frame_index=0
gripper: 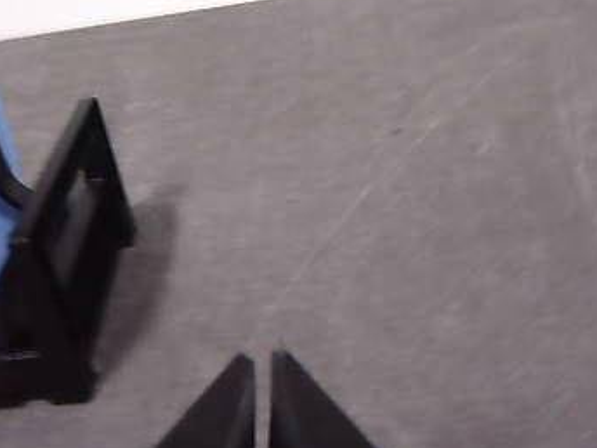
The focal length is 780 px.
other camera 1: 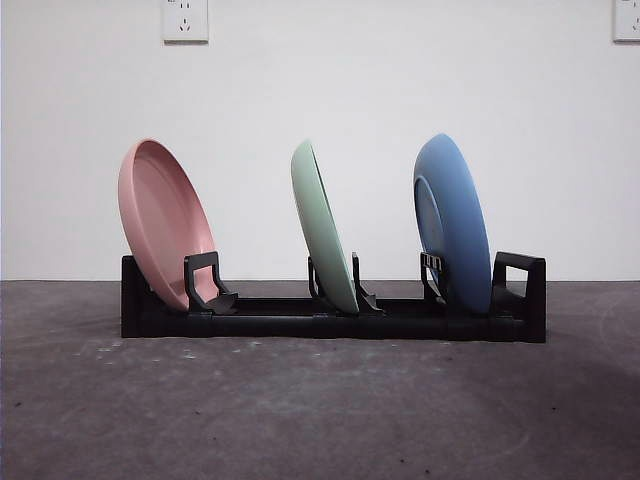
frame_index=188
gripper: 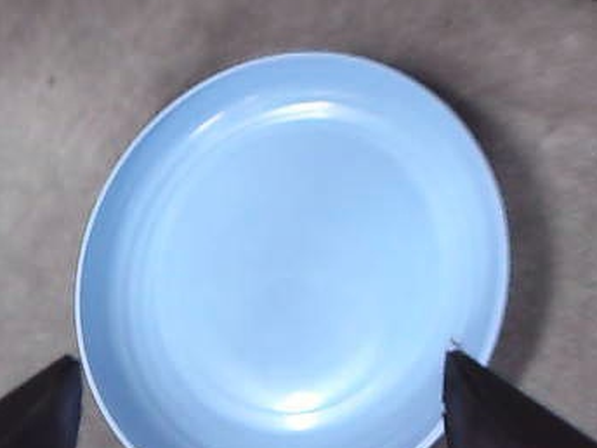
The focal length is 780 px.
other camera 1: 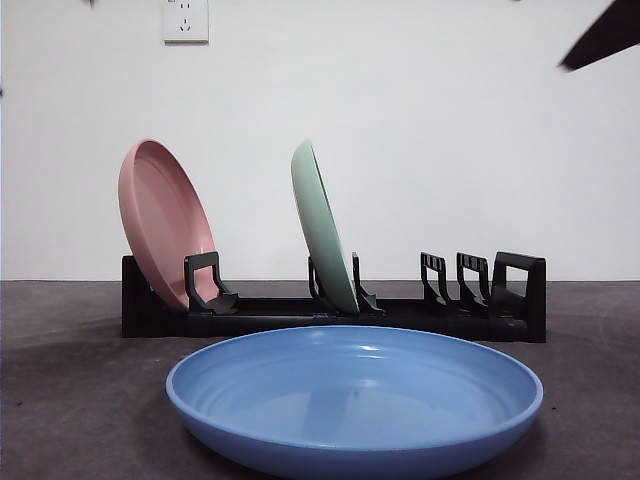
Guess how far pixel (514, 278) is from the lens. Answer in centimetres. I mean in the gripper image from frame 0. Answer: Depth: 33.5 cm.
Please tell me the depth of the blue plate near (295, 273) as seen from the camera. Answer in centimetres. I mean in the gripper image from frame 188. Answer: Roughly 35.4 cm from the viewpoint.
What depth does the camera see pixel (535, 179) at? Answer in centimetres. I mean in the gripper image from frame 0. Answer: Estimated at 39.6 cm.
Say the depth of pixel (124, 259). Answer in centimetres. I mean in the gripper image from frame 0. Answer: 38.2 cm from the camera.
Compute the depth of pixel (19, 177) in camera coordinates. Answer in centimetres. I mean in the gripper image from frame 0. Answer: Approximately 42.9 cm.
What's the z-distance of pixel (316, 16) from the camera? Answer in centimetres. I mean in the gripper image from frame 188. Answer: Depth: 39.3 cm.
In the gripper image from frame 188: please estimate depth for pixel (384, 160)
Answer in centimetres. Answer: Depth: 35.0 cm.
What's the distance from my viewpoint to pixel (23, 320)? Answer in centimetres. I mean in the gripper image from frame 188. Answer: Somewhere near 40.9 cm.
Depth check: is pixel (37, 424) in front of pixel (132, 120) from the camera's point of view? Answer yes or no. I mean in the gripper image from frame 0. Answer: yes
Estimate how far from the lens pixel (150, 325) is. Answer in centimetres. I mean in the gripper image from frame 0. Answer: It's about 33.9 cm away.
